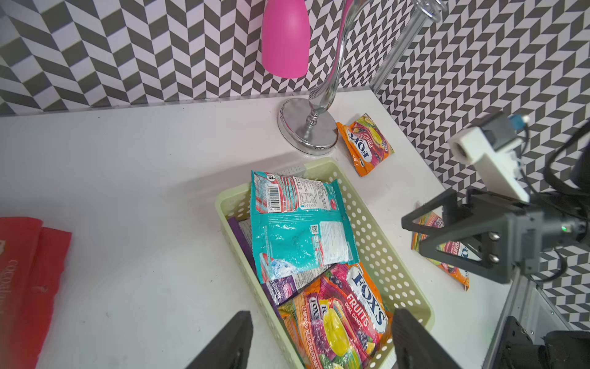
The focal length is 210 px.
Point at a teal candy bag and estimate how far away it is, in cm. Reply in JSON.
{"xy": [302, 231], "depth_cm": 30.4}
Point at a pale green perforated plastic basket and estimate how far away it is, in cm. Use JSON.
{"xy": [400, 291], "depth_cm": 34.7}
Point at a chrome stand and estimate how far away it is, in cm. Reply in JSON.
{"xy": [306, 121], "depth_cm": 49.8}
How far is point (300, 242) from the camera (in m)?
0.30
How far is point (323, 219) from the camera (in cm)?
33.0
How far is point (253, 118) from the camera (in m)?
0.47
